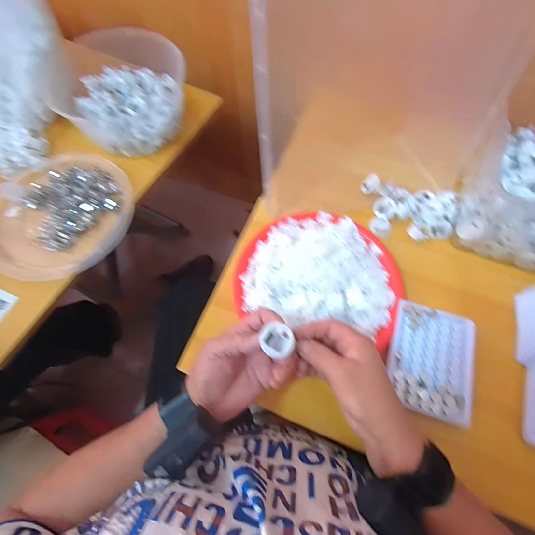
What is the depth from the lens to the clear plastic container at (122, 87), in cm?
54.1
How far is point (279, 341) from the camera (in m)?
0.289
